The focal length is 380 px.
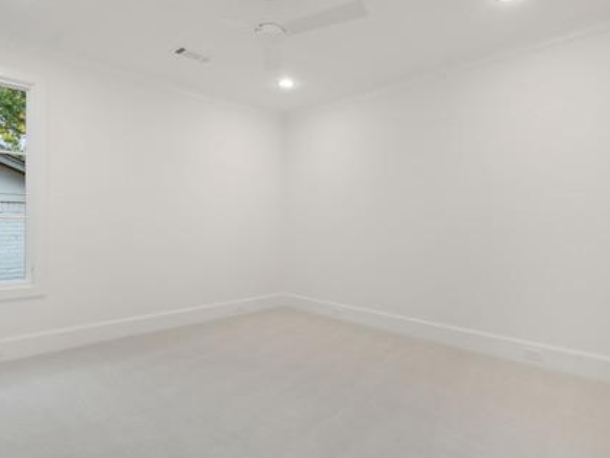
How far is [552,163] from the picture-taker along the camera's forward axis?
10.4 feet

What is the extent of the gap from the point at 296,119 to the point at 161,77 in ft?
6.19

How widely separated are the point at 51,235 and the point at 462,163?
3.98 meters

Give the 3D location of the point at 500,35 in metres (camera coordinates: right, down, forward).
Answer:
(1.62, -1.60, 3.16)

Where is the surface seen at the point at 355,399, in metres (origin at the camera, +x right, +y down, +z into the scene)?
(0.35, 1.18, 2.65)

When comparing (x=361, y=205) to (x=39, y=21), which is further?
(x=361, y=205)

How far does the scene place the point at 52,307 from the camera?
3.61m

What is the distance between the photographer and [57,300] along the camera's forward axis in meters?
3.63

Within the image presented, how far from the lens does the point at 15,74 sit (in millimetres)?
3382

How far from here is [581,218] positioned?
119 inches

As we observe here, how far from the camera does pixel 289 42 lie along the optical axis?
131 inches

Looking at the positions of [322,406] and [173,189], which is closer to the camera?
[322,406]

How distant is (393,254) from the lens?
170 inches

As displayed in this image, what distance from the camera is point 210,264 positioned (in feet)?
15.7

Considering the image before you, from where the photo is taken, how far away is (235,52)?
353 cm

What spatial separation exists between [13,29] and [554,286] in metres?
4.94

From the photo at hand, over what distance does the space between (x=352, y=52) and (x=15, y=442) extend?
3717mm

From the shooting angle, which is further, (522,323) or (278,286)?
(278,286)

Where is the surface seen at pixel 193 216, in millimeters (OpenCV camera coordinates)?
(-1339, -146, 4635)

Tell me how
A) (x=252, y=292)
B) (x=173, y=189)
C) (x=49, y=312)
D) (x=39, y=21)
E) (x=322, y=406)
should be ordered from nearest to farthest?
(x=322, y=406), (x=39, y=21), (x=49, y=312), (x=173, y=189), (x=252, y=292)

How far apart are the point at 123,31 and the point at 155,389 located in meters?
2.86

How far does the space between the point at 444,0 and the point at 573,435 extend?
2879 millimetres

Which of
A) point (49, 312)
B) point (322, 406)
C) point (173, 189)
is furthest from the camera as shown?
point (173, 189)
